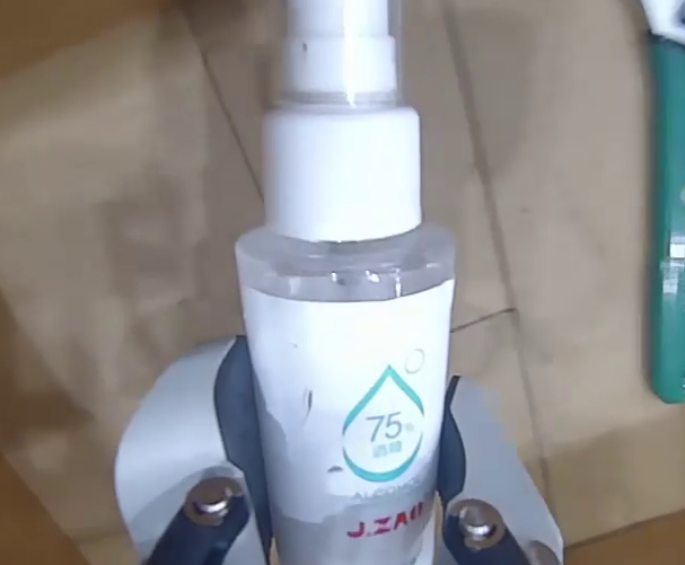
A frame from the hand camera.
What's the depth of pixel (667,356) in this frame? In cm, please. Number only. 17.2
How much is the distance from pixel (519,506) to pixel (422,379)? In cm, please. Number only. 3.0
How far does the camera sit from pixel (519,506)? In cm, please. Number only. 9.4
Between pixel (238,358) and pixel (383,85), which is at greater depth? pixel (238,358)
